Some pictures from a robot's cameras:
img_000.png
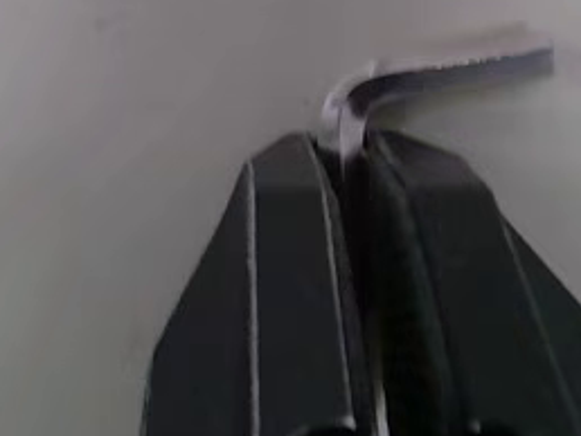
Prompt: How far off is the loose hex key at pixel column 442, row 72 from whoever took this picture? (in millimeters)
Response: 97

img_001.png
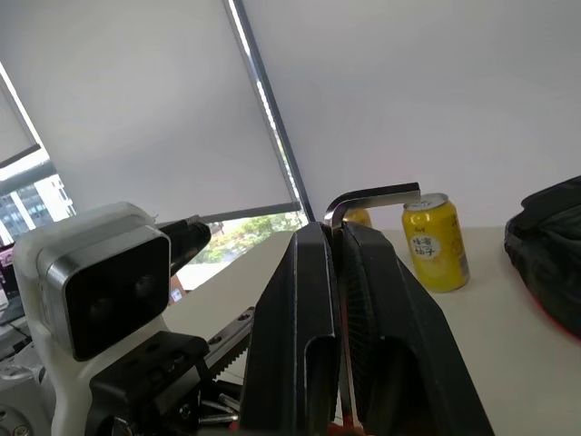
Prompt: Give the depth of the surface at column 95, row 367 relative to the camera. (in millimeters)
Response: 136

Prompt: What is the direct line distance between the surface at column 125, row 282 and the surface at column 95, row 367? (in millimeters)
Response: 38

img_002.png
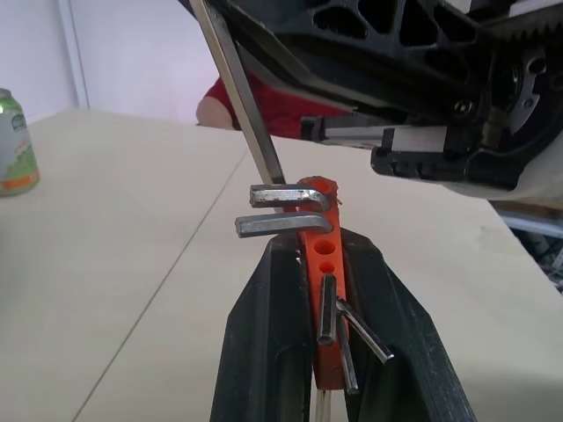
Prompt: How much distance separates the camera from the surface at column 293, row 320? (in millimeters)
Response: 62

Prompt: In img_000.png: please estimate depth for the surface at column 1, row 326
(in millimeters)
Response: 93

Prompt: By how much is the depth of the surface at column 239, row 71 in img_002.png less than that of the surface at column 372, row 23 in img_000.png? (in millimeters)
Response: 26

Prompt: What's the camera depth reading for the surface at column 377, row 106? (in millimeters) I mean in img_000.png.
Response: 97

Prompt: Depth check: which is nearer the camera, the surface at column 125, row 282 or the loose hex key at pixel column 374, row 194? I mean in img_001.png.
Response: loose hex key at pixel column 374, row 194

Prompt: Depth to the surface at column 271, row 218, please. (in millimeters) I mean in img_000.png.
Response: 77

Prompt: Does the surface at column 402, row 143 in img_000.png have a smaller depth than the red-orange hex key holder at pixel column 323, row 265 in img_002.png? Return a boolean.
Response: False

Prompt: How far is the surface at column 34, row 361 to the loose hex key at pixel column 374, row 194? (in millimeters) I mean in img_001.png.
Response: 174

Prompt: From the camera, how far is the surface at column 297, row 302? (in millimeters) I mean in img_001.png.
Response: 65

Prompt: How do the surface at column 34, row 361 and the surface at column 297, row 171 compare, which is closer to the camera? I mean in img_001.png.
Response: surface at column 34, row 361

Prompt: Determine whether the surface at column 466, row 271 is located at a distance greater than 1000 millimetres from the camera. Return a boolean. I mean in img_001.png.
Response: False

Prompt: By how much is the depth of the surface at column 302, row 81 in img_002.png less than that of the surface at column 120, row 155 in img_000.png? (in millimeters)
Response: 23

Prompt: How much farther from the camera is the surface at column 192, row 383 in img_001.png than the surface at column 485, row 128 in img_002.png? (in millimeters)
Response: 54

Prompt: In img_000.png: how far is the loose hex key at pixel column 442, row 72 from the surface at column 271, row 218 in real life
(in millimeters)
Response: 32

